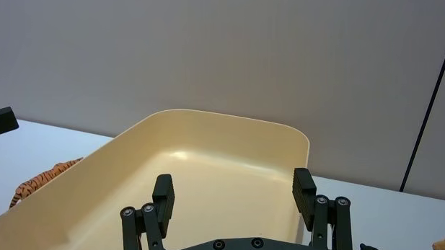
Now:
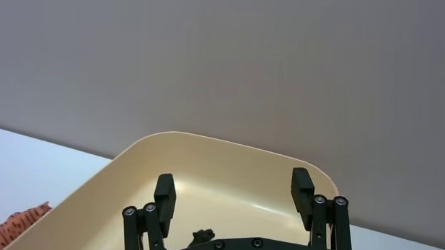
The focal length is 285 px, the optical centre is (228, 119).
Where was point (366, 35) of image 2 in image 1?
[319, 21]
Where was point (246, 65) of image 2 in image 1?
[235, 49]
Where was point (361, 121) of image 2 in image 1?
[323, 87]
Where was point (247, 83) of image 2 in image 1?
[237, 63]
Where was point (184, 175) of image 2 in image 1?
[184, 146]
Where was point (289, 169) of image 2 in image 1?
[272, 131]
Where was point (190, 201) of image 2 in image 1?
[193, 165]
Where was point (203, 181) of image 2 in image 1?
[203, 150]
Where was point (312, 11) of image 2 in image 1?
[281, 6]
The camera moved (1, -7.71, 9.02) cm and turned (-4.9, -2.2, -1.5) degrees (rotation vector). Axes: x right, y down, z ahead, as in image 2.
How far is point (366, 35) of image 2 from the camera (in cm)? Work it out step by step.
Match in image 1: (319, 21)
Lens distortion: small
With the camera's turn undone = (319, 21) rotated by (4.9, 2.2, 1.5) degrees = (338, -6)
Disparity in y = -6 - 35 = -41 px
Pixels from centre = -6 - 119 = -125 px
Depth = (focal length * move down - pixels from centre * move ahead) / disparity = (285 * (-7.71) - (-125) * 9.02) / (-41) = (-2197.35 - (-1127.5)) / (-41) = -1069.85 / (-41) = 26.1 cm
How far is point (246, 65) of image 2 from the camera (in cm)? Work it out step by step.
Match in image 1: (235, 49)
Lens distortion: small
With the camera's turn undone = (235, 49) rotated by (4.9, 2.2, 1.5) degrees = (248, 23)
Disparity in y = 23 - 65 = -42 px
Pixels from centre = 23 - 119 = -96 px
Depth = (focal length * move down - pixels from centre * move ahead) / disparity = (285 * (-7.71) - (-96) * 9.02) / (-42) = (-2197.35 - (-865.92)) / (-42) = -1331.43 / (-42) = 31.7 cm
